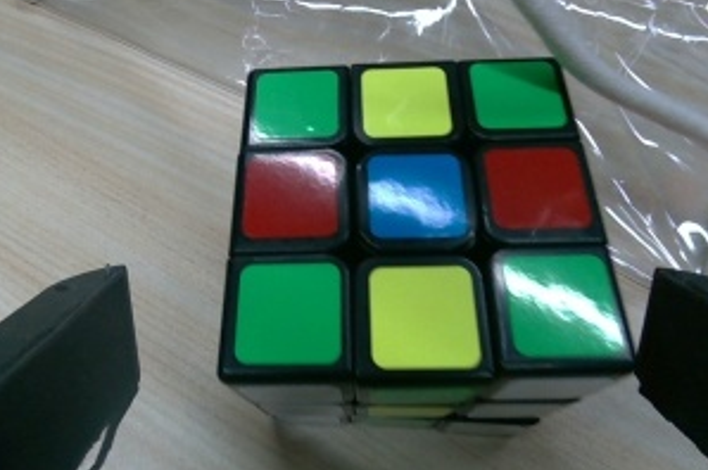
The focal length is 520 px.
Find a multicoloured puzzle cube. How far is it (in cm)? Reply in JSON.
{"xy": [426, 309], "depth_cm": 7.2}
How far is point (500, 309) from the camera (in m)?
0.071
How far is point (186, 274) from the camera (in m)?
0.138
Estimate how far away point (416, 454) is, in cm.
11.6
